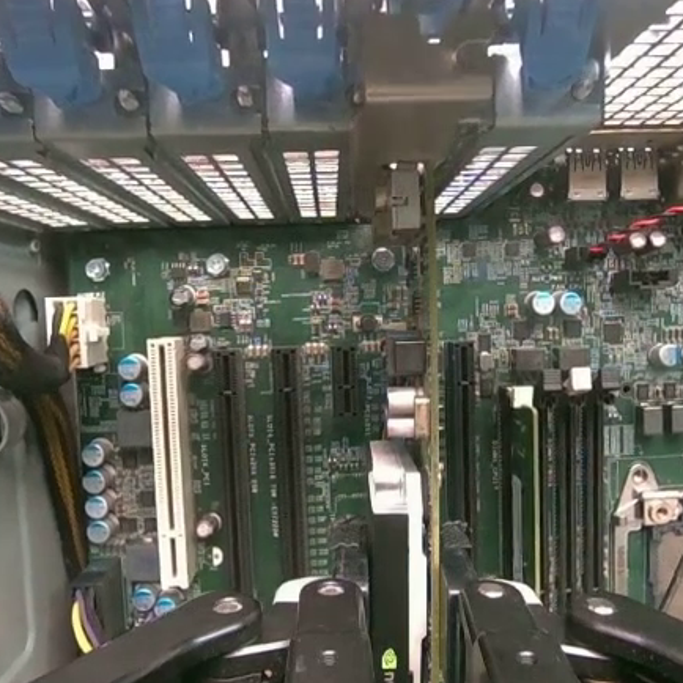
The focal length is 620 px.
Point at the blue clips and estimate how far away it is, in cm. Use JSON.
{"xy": [175, 40], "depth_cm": 9.5}
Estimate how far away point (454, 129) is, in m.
0.115
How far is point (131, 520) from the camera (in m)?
0.221
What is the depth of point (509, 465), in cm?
22.1
